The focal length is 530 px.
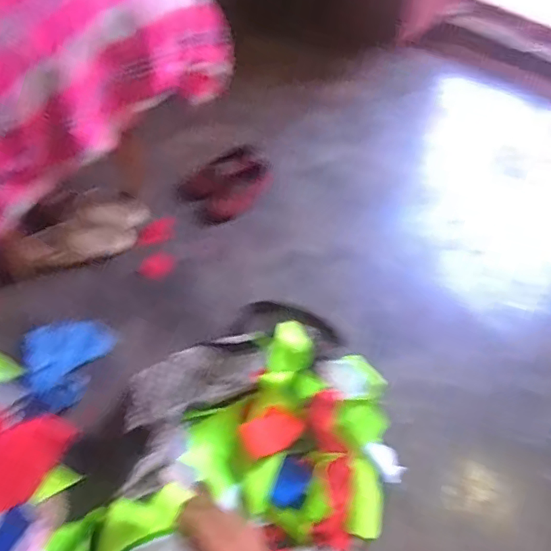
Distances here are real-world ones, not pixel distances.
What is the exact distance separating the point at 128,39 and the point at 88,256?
17.69 inches

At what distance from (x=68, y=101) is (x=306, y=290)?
62.6cm

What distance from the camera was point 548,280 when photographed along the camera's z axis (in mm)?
1314

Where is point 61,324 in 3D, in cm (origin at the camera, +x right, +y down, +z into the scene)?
(-41.7, 9.5, 103.4)

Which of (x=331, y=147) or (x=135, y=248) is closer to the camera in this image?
(x=135, y=248)

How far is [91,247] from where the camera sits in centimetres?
112.7

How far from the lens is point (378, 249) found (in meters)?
1.268

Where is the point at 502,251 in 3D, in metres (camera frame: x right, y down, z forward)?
(0.568, -0.061, 1.311)

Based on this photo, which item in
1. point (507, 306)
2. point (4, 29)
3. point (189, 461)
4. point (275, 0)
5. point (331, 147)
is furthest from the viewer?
point (275, 0)

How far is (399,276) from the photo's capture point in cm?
123.5

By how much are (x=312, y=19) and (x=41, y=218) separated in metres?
1.135

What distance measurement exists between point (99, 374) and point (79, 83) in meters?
0.529

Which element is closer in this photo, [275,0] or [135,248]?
[135,248]

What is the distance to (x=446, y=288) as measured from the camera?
48.28 inches

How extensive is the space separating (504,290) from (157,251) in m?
0.827

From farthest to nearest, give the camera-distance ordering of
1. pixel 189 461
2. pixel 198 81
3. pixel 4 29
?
pixel 198 81 → pixel 189 461 → pixel 4 29

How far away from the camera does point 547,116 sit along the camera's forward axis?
1.672 meters

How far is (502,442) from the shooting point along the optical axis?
3.203ft

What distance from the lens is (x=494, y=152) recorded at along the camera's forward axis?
177.4cm

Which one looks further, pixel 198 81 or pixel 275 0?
pixel 275 0

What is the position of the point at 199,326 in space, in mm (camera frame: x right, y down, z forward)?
(-163, 110, 1129)

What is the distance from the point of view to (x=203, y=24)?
1011 millimetres

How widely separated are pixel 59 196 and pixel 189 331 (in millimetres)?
395
